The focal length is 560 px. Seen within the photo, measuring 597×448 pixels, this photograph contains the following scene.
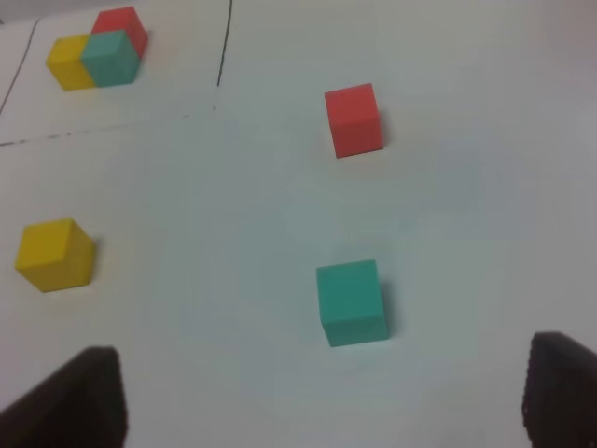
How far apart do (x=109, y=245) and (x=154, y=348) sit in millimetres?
109

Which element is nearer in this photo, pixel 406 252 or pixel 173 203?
pixel 406 252

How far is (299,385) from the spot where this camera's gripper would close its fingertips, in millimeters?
247

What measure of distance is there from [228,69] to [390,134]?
19.9 centimetres

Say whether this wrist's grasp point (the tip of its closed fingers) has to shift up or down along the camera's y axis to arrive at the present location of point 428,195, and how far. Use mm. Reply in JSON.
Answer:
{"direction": "up", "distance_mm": 55}

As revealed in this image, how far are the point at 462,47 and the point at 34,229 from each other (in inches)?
16.07

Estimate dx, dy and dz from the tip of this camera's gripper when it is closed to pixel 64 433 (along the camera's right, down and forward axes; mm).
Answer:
(-43, 3, -26)

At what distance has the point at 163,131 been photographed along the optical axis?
53.7cm

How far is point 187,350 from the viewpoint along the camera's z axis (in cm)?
38.6

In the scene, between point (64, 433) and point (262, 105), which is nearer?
point (64, 433)

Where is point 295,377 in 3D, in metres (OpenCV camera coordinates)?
(-0.001, 0.096, 0.361)

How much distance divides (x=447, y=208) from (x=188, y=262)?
200mm

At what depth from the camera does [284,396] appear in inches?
13.94

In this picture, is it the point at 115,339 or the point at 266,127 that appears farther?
the point at 266,127

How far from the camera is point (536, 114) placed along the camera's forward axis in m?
0.47

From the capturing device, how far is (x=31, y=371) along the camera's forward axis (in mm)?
398

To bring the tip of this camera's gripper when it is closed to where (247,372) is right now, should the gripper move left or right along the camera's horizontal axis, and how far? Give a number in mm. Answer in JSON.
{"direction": "left", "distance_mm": 37}

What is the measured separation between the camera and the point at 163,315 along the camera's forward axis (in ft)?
1.34

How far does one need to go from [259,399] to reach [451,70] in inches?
13.48

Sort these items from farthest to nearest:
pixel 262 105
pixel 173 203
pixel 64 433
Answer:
pixel 262 105 > pixel 173 203 > pixel 64 433

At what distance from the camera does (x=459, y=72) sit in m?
0.51

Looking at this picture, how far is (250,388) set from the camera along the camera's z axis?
1.185 ft

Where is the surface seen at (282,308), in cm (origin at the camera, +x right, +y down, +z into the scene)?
(-1.0, 5.7, 39.4)

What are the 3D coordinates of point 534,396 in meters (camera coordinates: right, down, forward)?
(0.049, 0.034, 0.116)

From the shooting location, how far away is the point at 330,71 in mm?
548

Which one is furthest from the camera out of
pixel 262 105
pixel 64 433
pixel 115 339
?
pixel 262 105

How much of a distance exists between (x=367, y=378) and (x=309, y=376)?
0.120ft
